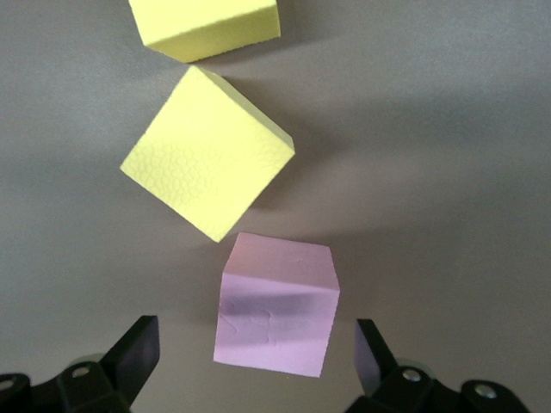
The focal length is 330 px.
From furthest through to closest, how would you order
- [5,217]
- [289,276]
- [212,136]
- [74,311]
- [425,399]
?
[74,311]
[5,217]
[289,276]
[212,136]
[425,399]

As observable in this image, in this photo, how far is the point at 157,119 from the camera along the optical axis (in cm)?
14.9

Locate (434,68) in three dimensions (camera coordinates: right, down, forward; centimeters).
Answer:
(9.2, -8.4, 19.6)

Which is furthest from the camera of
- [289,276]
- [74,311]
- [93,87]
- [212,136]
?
[74,311]

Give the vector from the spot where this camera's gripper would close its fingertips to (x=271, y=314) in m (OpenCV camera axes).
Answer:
(0.007, -0.005, 0.018)

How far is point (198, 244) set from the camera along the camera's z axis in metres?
0.236

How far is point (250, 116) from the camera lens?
0.147 m

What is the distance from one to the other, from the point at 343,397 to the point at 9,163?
11.94 inches

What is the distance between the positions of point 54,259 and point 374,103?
0.248 metres

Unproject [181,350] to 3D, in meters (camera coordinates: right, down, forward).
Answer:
(-0.077, 0.112, 0.264)

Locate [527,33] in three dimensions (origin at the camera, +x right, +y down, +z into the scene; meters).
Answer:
(0.142, -0.100, 0.189)

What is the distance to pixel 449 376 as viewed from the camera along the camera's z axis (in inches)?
10.29

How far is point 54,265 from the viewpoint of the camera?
0.245 metres

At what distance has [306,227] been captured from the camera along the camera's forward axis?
229 millimetres

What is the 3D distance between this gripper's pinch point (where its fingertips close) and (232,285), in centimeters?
3.0

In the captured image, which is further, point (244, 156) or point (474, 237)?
point (474, 237)

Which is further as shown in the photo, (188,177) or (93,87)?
(93,87)

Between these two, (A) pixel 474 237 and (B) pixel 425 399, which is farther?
(A) pixel 474 237

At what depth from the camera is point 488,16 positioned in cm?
18.7

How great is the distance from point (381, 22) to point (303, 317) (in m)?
0.172

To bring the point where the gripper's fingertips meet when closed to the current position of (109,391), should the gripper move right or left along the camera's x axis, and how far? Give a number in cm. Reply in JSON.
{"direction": "left", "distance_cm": 3.6}

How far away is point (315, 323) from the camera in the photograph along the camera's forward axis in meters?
0.182

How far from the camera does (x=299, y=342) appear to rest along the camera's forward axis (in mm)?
186

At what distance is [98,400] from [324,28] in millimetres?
201

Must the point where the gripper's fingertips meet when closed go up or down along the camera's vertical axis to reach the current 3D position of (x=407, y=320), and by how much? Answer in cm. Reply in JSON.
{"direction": "down", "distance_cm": 2.0}

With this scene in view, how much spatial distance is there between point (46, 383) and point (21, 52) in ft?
0.646

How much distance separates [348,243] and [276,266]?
63 mm
